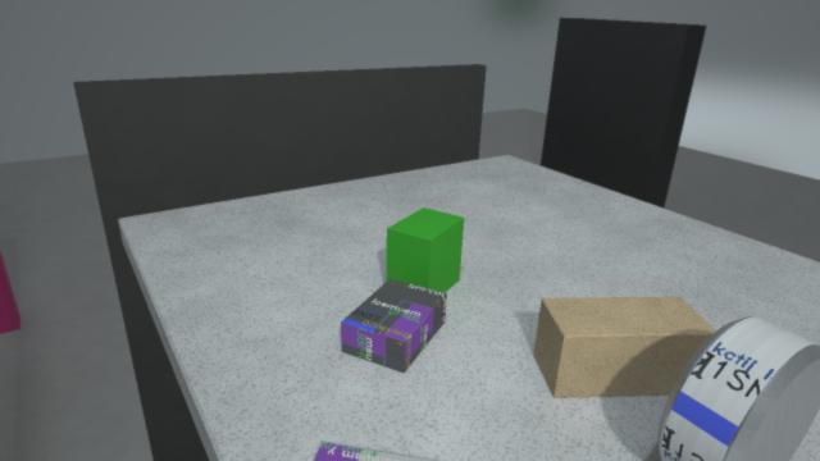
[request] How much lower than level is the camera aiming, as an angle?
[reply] 23°
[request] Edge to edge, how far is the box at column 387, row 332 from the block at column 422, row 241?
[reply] 1.1 cm
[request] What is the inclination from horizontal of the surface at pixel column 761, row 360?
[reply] 23°
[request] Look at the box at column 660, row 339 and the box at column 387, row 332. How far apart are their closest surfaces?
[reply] 6.7 cm
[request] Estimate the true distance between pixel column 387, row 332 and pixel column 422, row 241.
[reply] 8.1 cm
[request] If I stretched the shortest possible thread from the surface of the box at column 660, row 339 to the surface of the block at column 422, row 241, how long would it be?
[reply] 8.8 cm
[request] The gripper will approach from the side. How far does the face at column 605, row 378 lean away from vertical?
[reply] 0°
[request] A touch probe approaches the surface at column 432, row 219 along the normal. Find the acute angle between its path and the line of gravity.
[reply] 0°
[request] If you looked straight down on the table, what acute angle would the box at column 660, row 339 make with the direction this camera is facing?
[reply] 85°
